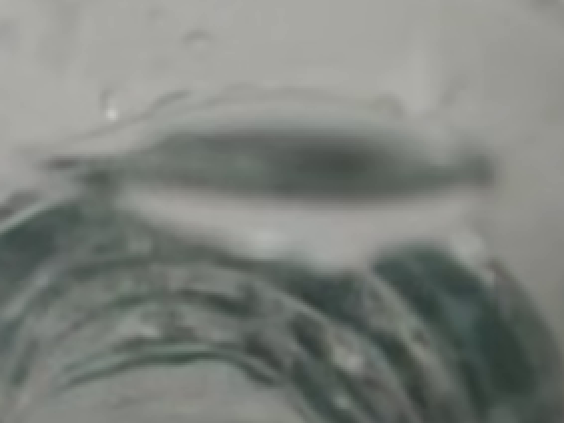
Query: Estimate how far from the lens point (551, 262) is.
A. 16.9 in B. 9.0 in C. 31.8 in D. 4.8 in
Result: B
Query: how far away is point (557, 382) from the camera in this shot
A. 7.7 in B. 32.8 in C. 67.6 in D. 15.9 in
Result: A
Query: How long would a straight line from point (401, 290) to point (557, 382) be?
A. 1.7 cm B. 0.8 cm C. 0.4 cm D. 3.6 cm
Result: D
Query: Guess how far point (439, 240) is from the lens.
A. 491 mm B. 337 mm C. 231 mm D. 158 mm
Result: C
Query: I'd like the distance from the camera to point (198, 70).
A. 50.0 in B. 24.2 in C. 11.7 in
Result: C
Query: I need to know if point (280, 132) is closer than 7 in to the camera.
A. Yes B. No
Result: B
